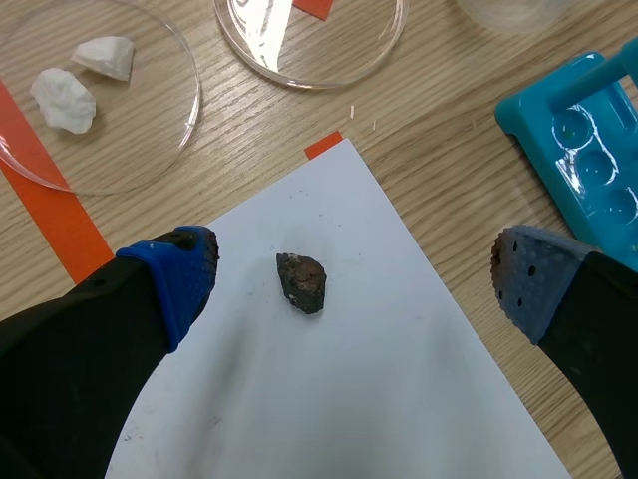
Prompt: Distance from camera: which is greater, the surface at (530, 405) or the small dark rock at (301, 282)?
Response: surface at (530, 405)

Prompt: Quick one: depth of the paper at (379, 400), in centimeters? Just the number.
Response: 17.8

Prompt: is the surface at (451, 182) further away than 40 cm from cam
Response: No.

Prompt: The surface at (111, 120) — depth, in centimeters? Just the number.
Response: 17.4

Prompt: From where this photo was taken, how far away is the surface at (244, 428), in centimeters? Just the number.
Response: 17.0

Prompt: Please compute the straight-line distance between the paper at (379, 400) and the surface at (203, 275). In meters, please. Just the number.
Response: 0.113

